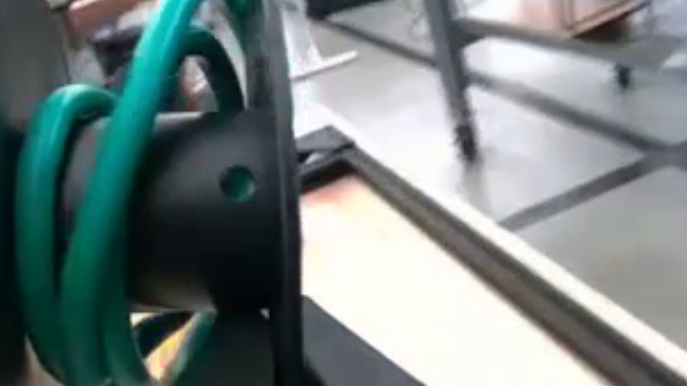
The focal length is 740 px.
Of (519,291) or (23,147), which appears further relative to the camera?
(519,291)

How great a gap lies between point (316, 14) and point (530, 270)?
380.5cm

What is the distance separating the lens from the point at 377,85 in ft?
10.514

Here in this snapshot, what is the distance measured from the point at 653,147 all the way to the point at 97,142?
2.275 metres

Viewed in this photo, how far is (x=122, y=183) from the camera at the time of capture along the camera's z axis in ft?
0.308

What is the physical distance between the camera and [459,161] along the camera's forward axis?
2404mm

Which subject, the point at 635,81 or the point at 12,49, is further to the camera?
the point at 635,81

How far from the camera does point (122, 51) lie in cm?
266.1

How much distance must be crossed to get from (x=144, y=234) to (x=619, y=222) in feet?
6.432

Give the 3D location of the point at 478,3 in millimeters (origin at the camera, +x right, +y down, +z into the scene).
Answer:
(357, -524, 2173)

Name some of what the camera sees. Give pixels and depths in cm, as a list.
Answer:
- black spool [128, 224]: 9.8 cm

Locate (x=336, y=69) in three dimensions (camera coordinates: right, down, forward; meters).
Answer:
(-0.047, -0.573, 3.520)

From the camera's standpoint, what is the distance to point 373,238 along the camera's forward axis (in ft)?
2.036

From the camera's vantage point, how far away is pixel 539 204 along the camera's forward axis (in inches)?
82.59

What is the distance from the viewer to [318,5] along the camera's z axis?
4.137 meters

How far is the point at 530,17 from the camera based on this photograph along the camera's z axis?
6.517 feet

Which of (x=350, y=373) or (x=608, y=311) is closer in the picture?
(x=350, y=373)

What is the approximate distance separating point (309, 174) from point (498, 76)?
2.317 meters
